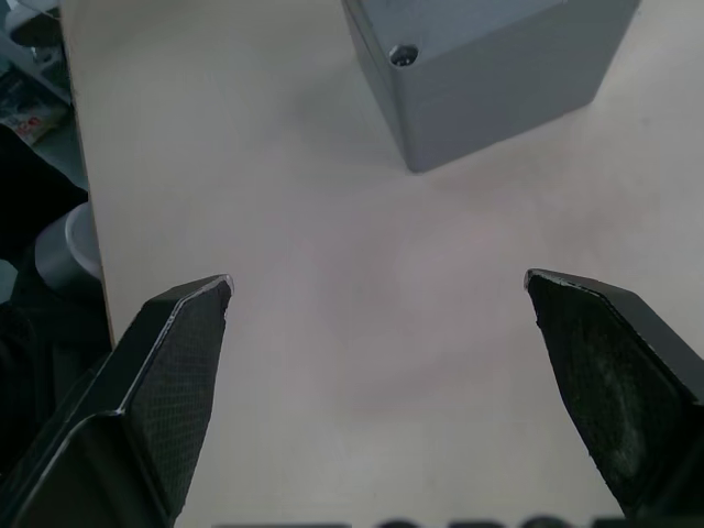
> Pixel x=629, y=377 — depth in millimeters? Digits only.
66
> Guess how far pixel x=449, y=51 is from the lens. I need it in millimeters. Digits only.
125
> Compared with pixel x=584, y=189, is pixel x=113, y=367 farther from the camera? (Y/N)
N
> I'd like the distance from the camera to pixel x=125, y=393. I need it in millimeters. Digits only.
59
